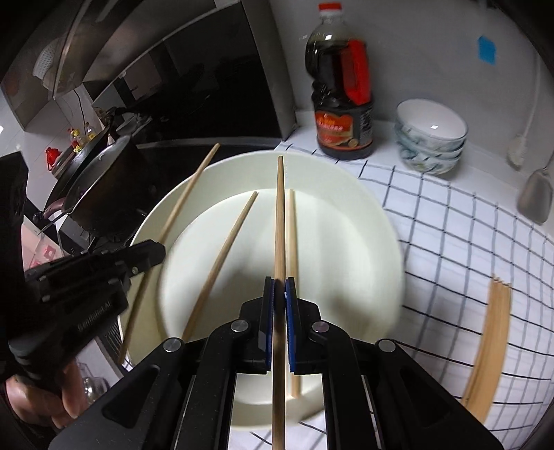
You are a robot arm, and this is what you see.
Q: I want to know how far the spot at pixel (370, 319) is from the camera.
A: It's about 17.0 cm away.
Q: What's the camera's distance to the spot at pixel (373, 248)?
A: Roughly 19.2 cm.
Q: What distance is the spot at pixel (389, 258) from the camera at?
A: Somewhere near 15.7 cm.
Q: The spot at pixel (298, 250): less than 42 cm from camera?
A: Yes.
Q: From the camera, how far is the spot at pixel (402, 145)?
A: 25.3 cm, roughly.
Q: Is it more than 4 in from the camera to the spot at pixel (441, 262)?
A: Yes.
